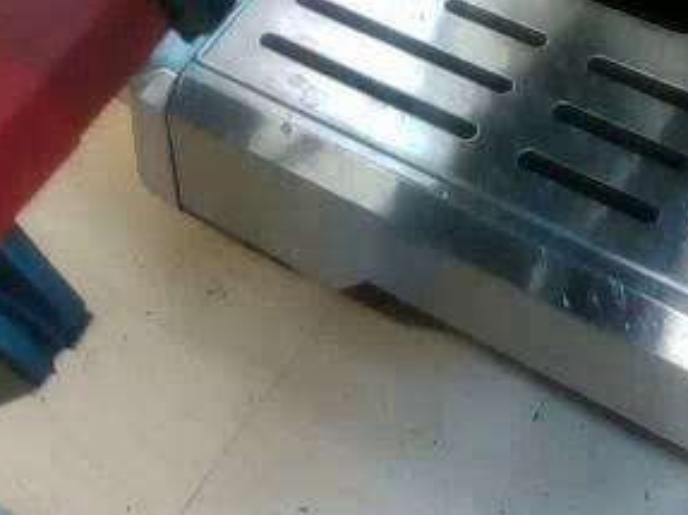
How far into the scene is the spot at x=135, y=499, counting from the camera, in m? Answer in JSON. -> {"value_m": 0.377}
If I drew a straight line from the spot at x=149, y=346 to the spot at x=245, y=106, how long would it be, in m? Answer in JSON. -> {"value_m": 0.076}
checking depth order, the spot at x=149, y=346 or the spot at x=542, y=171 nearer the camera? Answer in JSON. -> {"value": "spot at x=542, y=171"}
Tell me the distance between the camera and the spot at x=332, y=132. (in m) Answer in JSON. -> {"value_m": 0.355}
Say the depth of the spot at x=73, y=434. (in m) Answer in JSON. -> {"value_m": 0.391}
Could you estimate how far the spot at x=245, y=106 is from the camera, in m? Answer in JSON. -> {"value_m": 0.366}
